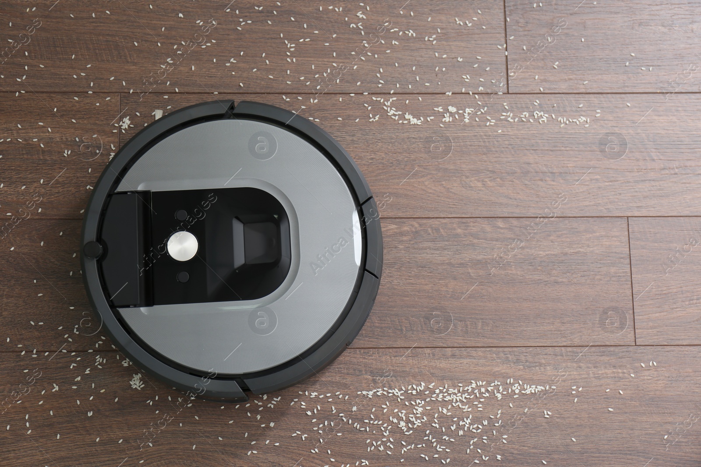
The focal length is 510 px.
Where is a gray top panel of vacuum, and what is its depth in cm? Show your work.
Pixel: (308, 237)
Opposite edges: (252, 371), (258, 123)
Apparent size = √((258 - 252)² + (371 - 123)²) = 248 px
True size ≈ 29.2 cm
Depth = focal length × true size / apparent size = 510 × 29.2 / 248 = 60.0 cm
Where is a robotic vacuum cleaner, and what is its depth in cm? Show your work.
Pixel: (232, 249)
Opposite edges: (83, 245), (381, 253)
Apparent size = √((381 - 83)² + (253 - 245)²) = 298 px
True size ≈ 34.8 cm
Depth = focal length × true size / apparent size = 510 × 34.8 / 298 = 59.6 cm
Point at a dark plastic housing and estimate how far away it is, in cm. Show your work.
Pixel: (255, 258)
Opposite edges: (83, 226), (377, 289)
Apparent size = √((377 - 83)² + (289 - 226)²) = 301 px
True size ≈ 35.1 cm
Depth = focal length × true size / apparent size = 510 × 35.1 / 301 = 59.5 cm
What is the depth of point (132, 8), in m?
0.671
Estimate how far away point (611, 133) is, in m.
0.677
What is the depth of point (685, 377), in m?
0.648
